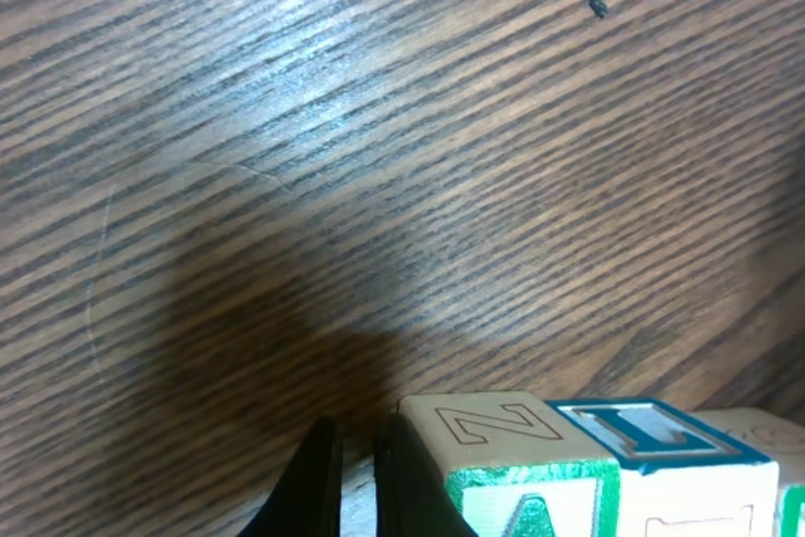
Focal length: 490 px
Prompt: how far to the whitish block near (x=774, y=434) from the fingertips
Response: Around 89 mm to the whitish block near (x=774, y=434).

